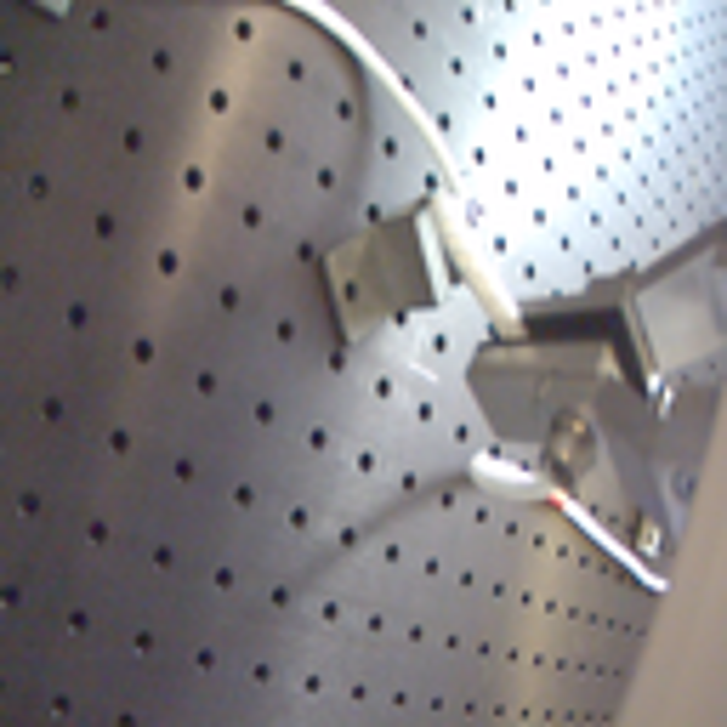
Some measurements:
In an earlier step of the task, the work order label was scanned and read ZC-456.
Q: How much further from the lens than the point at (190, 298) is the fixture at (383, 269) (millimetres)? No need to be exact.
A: 36
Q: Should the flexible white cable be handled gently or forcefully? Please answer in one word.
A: Gently
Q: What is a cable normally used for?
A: Carrying electrical power or signals
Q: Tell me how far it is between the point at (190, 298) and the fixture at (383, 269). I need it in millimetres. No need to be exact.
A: 79
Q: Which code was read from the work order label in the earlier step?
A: The code read from the work order label was ZC-456.
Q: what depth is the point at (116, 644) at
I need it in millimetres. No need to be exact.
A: 189
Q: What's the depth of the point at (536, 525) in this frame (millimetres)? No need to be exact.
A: 314
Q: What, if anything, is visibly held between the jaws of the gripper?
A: Nothing is visibly held by a gripper in this photo.
